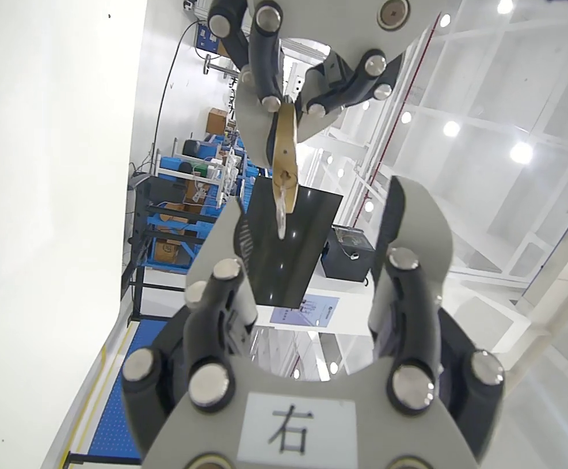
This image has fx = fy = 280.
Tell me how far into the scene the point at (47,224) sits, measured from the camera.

0.3 m

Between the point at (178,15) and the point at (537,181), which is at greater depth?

the point at (537,181)

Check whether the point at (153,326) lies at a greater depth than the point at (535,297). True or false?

true

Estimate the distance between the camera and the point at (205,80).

3.8 m

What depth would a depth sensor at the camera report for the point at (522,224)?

3.2 m

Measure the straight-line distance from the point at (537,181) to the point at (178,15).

4.3 m

